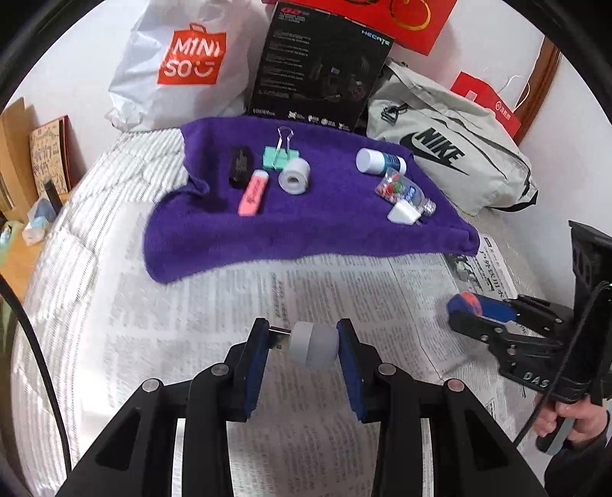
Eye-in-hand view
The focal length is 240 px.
> If the centre marker had to be moved to sit on the grey bag seen at x=458, y=140, should the marker go left or right?
right
> Would the horizontal pixel coordinate of the centre be larger than that of the grey bag seen at x=458, y=140?
no
